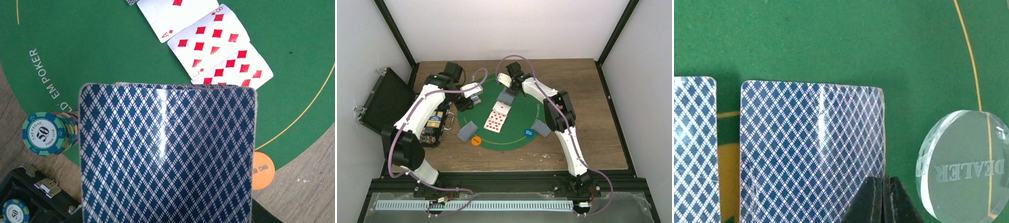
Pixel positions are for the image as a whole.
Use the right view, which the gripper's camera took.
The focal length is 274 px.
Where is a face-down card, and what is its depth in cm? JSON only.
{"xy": [812, 165], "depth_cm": 10.0}
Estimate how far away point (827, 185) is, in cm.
10.2
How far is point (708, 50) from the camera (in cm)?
9.3
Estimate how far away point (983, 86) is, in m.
0.15
